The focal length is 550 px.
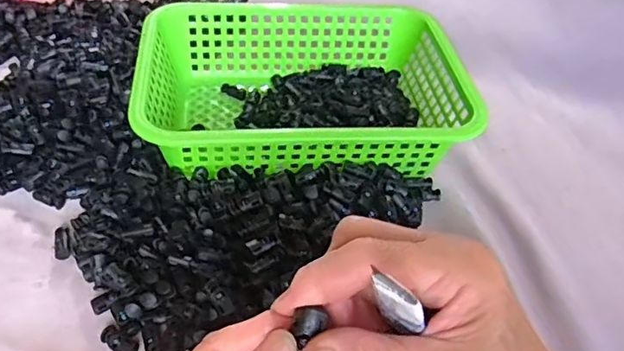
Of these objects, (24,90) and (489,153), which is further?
(489,153)

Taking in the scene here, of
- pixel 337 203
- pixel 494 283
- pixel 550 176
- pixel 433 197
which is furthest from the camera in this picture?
pixel 550 176

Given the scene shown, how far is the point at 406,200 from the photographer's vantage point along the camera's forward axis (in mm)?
474

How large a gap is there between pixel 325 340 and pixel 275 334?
21 millimetres

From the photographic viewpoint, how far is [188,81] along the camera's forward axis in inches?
23.49

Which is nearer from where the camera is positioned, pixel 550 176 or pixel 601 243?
pixel 601 243

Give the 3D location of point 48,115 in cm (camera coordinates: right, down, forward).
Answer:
(-24.3, -5.5, 49.3)

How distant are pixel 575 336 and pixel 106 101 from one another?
1.423ft

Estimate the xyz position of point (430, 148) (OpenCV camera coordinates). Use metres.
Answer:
(0.101, -0.023, 0.487)

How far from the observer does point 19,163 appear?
47.2 cm

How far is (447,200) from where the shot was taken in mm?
512

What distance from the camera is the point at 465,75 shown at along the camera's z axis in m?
0.517

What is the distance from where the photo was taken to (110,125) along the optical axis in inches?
19.42

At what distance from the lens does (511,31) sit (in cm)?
76.5

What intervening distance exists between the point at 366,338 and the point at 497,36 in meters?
0.636

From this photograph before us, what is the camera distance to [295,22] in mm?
596

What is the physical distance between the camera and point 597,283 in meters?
0.476

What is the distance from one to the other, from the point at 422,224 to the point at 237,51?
0.907 ft

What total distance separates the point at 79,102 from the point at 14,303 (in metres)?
0.188

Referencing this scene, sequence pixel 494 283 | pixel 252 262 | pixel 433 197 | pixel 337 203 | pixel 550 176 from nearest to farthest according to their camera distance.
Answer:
pixel 494 283 < pixel 252 262 < pixel 337 203 < pixel 433 197 < pixel 550 176

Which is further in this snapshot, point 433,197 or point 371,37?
point 371,37

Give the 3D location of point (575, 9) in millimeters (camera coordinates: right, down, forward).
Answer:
(394, -250, 873)

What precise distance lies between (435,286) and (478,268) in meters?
0.020
